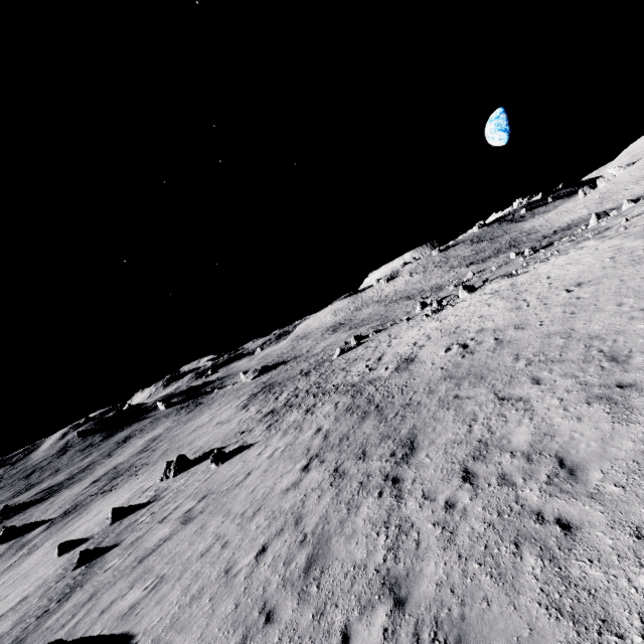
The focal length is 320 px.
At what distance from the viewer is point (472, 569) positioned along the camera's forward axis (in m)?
5.34

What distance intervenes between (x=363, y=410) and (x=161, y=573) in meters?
9.56

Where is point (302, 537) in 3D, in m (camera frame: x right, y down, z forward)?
(-0.51, 5.63, 8.40)

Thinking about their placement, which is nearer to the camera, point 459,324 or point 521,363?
point 521,363

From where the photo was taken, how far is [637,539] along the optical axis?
4500mm

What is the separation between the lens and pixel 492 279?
3338 cm

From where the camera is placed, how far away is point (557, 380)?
9.02m

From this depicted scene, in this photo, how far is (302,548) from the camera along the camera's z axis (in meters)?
7.99

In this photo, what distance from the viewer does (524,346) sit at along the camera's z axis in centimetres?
1221

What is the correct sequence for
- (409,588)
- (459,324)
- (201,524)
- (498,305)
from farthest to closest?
(459,324)
(498,305)
(201,524)
(409,588)

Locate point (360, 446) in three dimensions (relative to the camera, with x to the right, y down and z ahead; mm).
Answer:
(1413, 4532, 11742)

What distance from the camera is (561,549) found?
4.92 metres

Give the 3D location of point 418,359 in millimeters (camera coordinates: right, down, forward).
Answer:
(5558, 2183, 18625)

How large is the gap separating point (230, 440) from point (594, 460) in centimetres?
2400

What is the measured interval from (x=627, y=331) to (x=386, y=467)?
7973mm

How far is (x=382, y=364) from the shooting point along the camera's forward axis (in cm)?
2231

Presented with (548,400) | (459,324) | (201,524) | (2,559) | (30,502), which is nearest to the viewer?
(548,400)

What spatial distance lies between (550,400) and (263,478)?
432 inches

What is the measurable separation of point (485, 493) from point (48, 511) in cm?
4508

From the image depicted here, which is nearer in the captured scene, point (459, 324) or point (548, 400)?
point (548, 400)

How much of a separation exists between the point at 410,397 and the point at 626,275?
9.69 meters

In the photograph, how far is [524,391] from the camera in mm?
9422

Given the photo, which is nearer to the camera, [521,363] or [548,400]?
[548,400]
